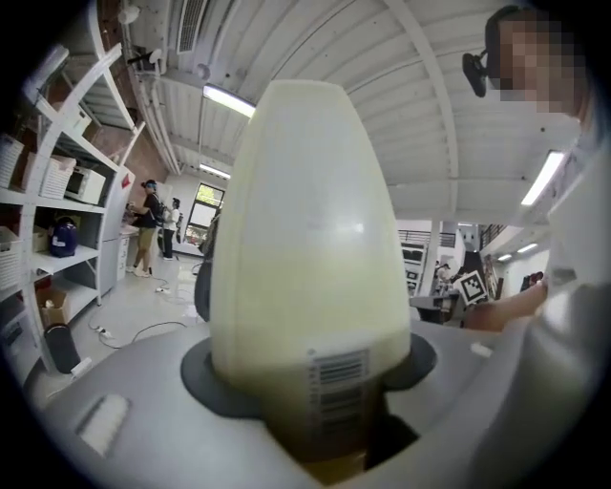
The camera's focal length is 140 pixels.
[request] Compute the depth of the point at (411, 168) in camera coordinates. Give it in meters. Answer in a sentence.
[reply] In this image, the depth of the point at (411, 168) is roughly 2.040m.
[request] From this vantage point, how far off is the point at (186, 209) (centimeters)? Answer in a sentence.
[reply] From the lens, the point at (186, 209) is about 388.8cm away.
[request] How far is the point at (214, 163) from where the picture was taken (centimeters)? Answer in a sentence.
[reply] The range from the camera to the point at (214, 163) is 316.9cm.
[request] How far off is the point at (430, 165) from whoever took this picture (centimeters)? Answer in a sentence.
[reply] The camera sees the point at (430, 165) at a depth of 178.9cm.
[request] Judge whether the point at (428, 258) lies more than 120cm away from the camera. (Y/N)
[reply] Y
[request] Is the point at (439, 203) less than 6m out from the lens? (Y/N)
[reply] Y
